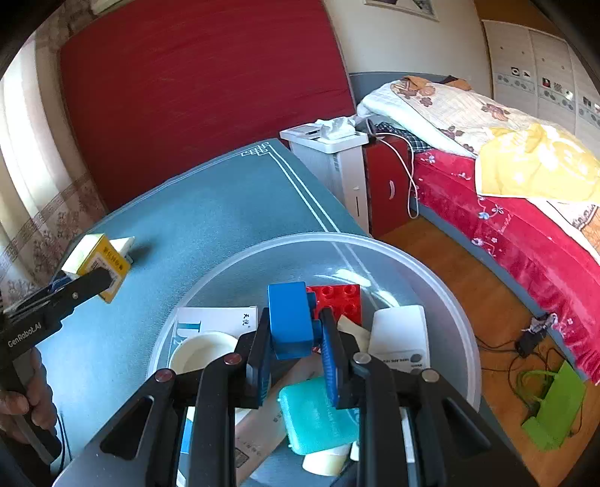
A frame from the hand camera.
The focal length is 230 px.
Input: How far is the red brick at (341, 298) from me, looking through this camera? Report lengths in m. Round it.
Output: Approximately 0.16 m.
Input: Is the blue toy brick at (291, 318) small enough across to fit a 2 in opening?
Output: Yes
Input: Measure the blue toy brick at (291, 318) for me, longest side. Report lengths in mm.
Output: Estimated 39 mm.
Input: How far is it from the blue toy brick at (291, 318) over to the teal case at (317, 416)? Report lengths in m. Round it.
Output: Around 0.05 m.
